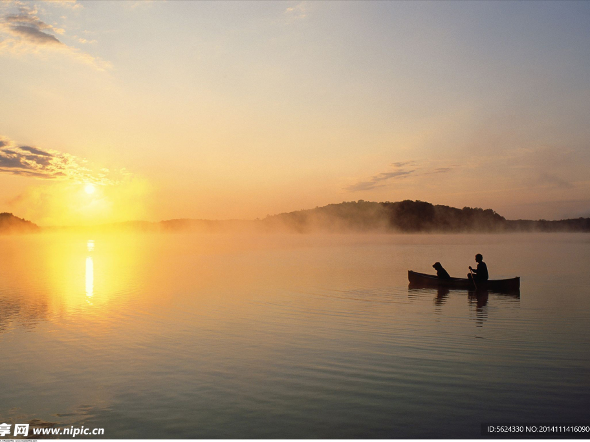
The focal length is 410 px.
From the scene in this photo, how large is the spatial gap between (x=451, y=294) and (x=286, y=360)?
17622 millimetres

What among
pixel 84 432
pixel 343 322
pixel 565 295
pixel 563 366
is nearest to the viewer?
pixel 84 432

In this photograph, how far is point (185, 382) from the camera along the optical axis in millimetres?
11848

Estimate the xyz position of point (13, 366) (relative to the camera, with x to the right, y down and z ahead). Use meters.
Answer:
(-9.66, 5.01, 14.20)

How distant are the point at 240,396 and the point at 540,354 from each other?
9.90 metres

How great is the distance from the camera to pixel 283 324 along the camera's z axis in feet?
63.1

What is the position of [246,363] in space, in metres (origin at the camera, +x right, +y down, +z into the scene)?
(-1.57, 4.65, 13.41)

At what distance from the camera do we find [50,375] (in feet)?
43.1

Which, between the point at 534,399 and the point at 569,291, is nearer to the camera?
the point at 534,399

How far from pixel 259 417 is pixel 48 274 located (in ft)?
152

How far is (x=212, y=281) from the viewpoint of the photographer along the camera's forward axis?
121ft

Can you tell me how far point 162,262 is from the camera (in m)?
60.1

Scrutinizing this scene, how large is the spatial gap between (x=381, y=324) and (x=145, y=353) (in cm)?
1003

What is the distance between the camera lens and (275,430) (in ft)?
28.9

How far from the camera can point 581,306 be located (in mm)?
22535

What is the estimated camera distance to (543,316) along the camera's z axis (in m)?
20.1

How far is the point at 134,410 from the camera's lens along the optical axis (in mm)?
10144

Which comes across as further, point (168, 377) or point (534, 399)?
point (168, 377)

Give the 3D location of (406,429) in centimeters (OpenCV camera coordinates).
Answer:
(235, 439, 862)

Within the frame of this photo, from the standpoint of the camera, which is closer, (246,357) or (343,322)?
(246,357)

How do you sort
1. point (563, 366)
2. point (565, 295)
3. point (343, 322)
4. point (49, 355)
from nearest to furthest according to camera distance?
point (563, 366), point (49, 355), point (343, 322), point (565, 295)

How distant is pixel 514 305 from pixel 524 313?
262 cm

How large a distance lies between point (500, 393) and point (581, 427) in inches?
74.0
